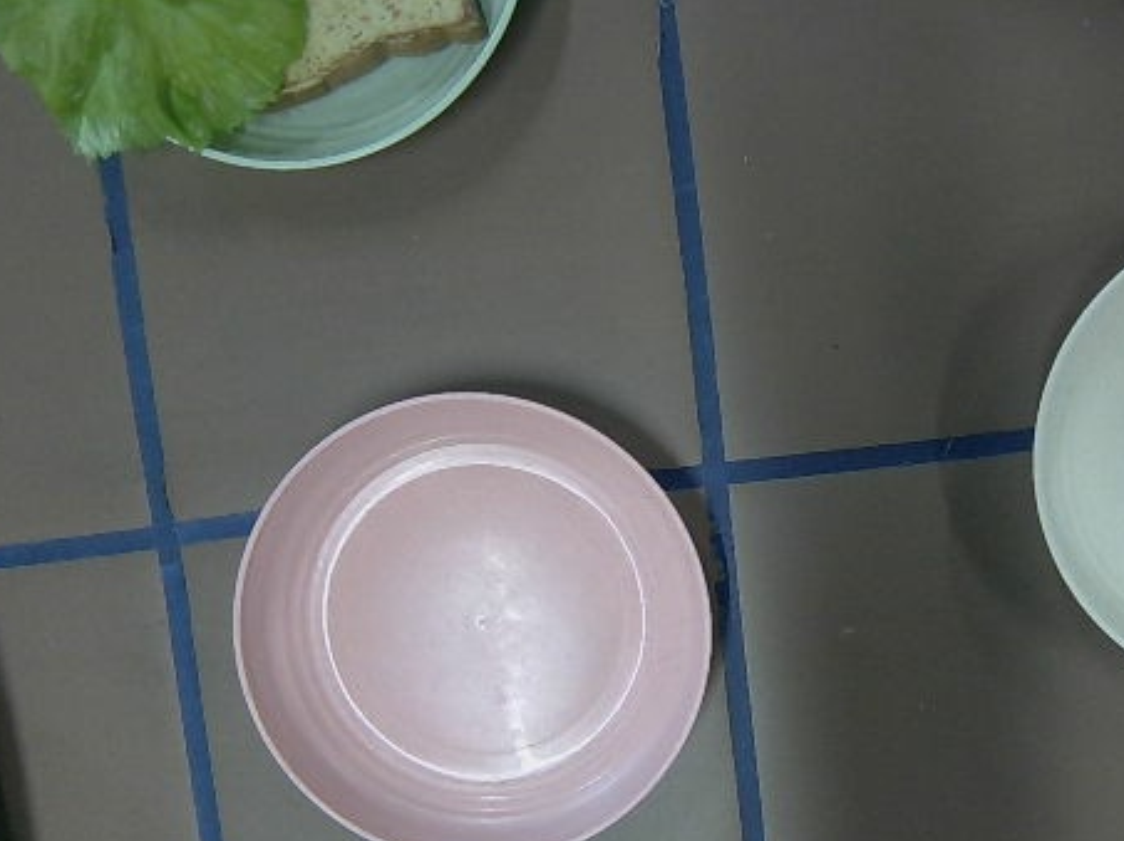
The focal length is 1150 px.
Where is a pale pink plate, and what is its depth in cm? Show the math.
Pixel: (475, 626)
Edges: (260, 735), (684, 523)
Span in pixels = √((684 - 260)² + (735 - 523)²) = 474 px
Actual span ≈ 20.1 cm
Distance = focal length × actual span / span in pixels = 1150 × 20.1 / 474 = 48.8 cm
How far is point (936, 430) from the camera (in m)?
0.496
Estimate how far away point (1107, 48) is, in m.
0.482
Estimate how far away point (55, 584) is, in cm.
50.9
